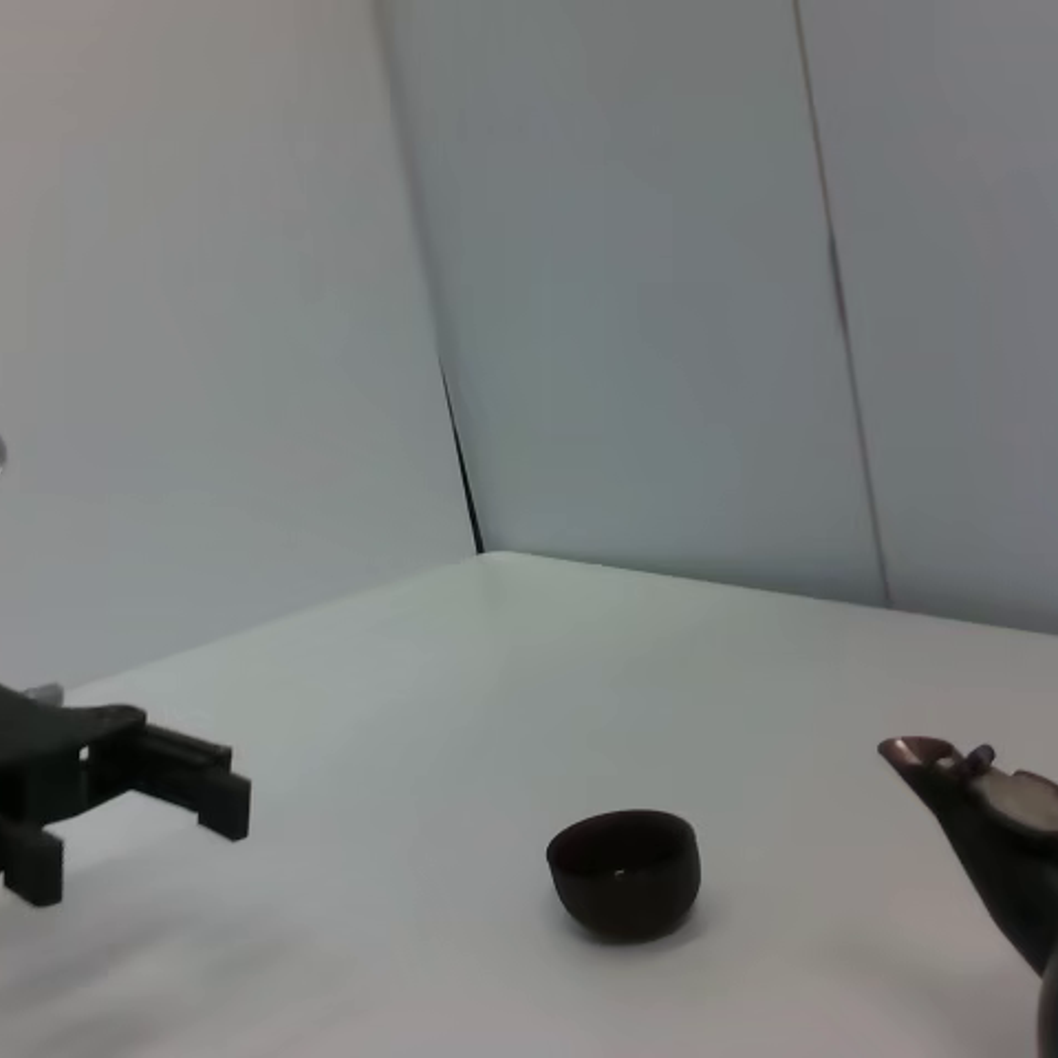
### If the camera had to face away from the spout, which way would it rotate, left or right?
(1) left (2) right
(1)

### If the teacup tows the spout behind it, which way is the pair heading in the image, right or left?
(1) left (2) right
(1)

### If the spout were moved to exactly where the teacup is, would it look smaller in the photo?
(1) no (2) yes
(2)

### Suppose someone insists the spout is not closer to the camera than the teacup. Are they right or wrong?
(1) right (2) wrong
(2)

